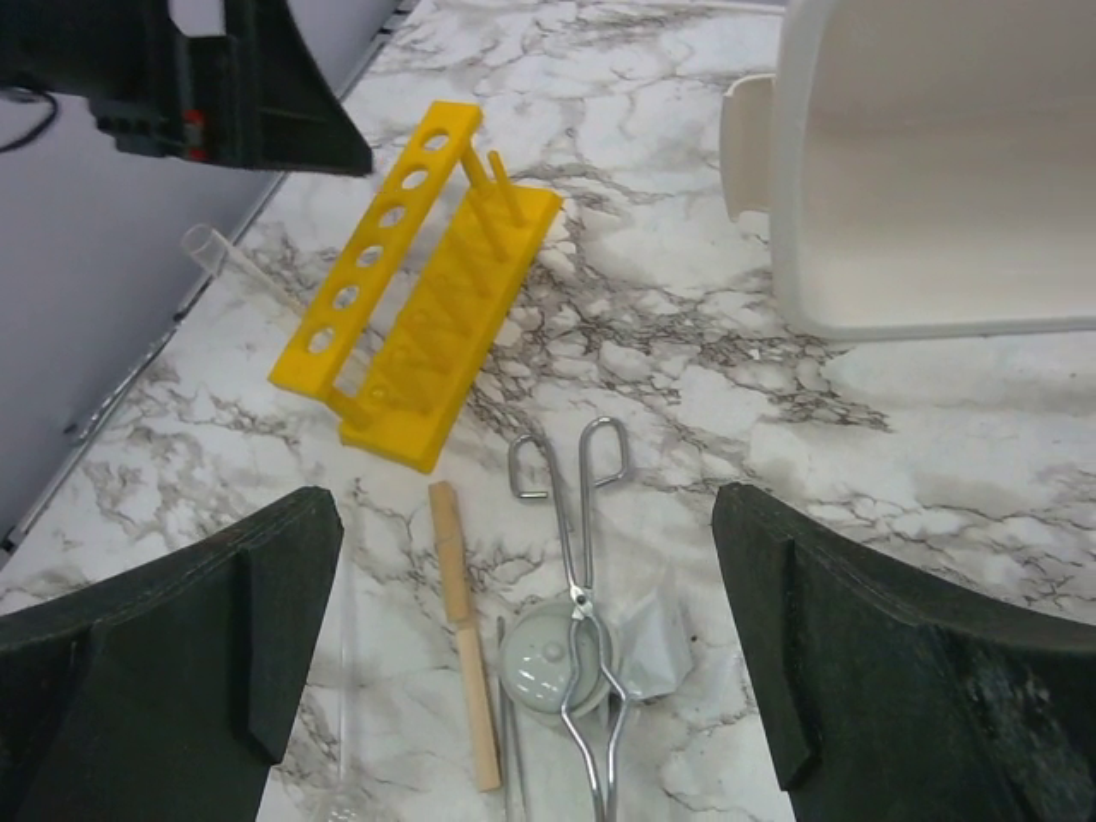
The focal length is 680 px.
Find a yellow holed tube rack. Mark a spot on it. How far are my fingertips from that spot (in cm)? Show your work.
Where the fingertips would meet: at (525, 503), depth ~ 14.9 cm
Yellow holed tube rack: at (401, 415), depth ~ 45.8 cm
Forward = object depth - fingertip depth = 45.8 - 14.9 = 30.9 cm
Right of the fingertips ~ -9.7 cm
Down from the fingertips ~ -1.9 cm
Total distance = sqrt(forward**2 + right**2 + down**2) = sqrt(30.9**2 + (-9.7)**2 + (-1.9)**2) = 32.4 cm
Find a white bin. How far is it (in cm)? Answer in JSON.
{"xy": [915, 146], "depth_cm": 44.9}
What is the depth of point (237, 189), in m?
0.651
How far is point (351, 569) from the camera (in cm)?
43.5
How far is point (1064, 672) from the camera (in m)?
0.049
